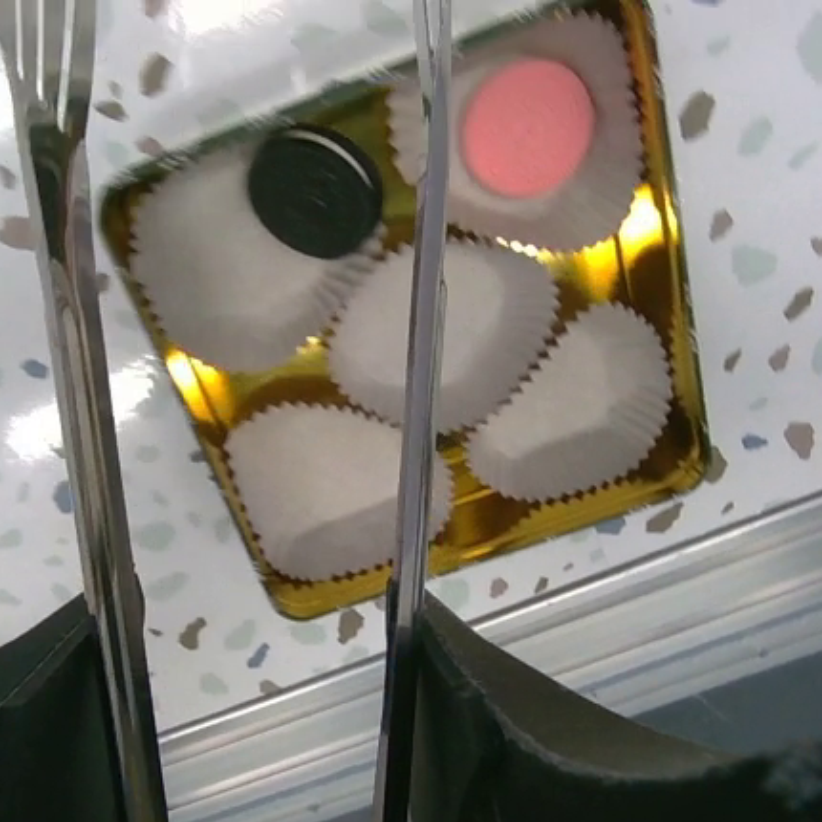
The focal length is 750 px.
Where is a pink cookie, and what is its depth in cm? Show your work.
Position in the image: (530, 119)
Opposite edges: (465, 110), (590, 146)
Span in pixels = √((590 - 465)² + (146 - 110)²) = 130 px
Actual span ≈ 4.5 cm
Depth = focal length · actual span / span in pixels = 750 · 4.5 / 130 = 26.0 cm
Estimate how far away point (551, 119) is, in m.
0.251
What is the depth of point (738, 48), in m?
0.259
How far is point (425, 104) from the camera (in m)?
0.239
